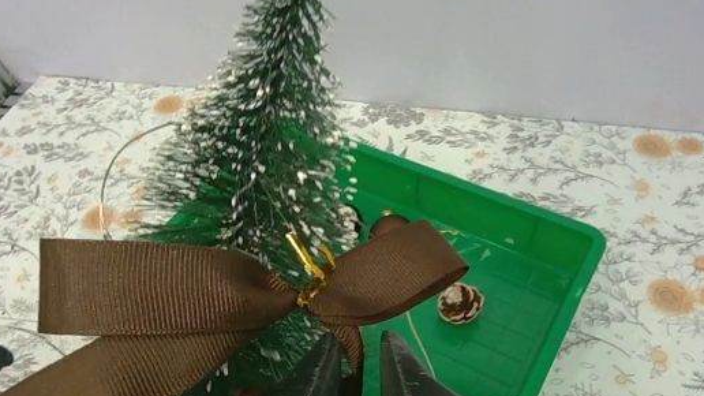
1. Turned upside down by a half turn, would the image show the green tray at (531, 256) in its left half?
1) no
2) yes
2
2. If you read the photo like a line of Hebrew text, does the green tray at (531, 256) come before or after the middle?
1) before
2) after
1
